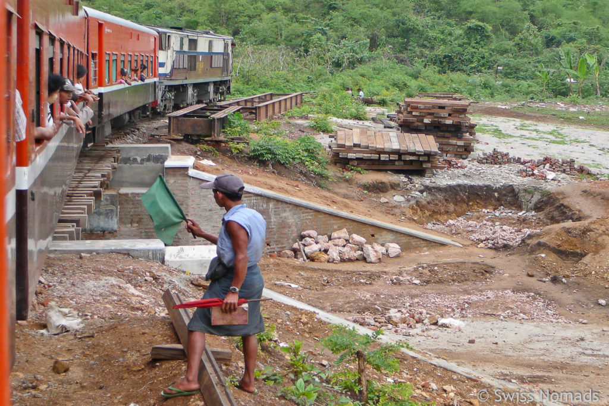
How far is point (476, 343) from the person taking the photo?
884 cm

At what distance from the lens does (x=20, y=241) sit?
13.0ft

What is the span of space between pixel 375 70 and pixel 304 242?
100 feet

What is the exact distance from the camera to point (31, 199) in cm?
425

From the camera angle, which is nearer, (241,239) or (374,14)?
(241,239)

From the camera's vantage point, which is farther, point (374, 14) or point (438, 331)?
point (374, 14)

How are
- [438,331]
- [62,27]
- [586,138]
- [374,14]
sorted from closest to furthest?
1. [62,27]
2. [438,331]
3. [586,138]
4. [374,14]

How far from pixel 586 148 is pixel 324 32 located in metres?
31.1

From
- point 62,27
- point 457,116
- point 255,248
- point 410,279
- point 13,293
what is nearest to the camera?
point 13,293

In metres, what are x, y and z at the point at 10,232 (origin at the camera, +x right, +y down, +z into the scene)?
(-1.66, 0.16, 3.58)

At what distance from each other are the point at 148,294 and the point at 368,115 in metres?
20.8

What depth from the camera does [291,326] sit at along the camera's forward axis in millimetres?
8055

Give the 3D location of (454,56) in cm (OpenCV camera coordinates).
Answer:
(1143, -1118, 4812)

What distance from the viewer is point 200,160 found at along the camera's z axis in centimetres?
1455

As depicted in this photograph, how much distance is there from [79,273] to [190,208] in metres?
5.40

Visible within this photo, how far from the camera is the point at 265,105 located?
73.0 feet

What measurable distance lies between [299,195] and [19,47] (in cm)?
1068

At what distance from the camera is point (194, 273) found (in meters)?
9.03

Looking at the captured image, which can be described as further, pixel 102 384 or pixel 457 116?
pixel 457 116

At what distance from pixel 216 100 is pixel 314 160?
43.8ft

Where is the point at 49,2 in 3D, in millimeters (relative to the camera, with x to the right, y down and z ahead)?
(-2181, -1715, 5410)

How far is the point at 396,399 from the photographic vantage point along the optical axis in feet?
19.3

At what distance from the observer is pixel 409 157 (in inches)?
679
